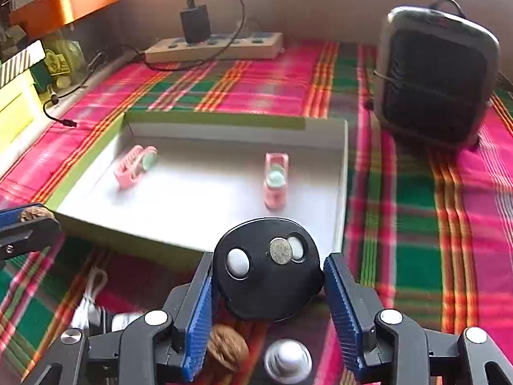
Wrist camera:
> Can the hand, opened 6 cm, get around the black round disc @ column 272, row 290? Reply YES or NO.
YES.
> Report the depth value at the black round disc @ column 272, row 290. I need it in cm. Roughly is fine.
11
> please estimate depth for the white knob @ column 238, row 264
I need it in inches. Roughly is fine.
4
